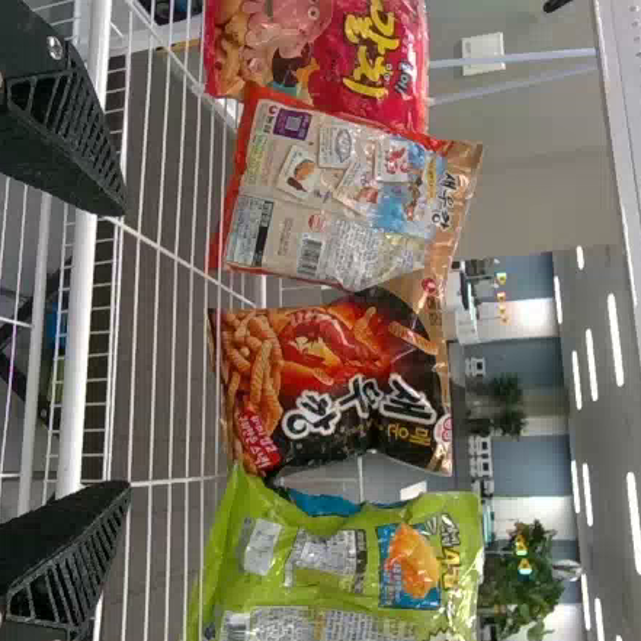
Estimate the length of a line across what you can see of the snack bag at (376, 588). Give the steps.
Real span ≈ 22.3 cm
Edges: (204, 570), (476, 599)
Apparent span = √((476 - 204)² + (599 - 570)²) = 274 px
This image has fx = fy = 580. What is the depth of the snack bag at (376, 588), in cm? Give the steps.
Depth = focal length × real span / apparent span = 580 × 22.3 / 274 = 47.2 cm
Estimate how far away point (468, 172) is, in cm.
50.9
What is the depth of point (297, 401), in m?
0.469
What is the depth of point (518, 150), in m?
1.547
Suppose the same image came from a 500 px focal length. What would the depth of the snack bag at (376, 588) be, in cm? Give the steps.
Depth = focal length × real span / apparent span = 500 × 22.3 / 274 = 40.7 cm
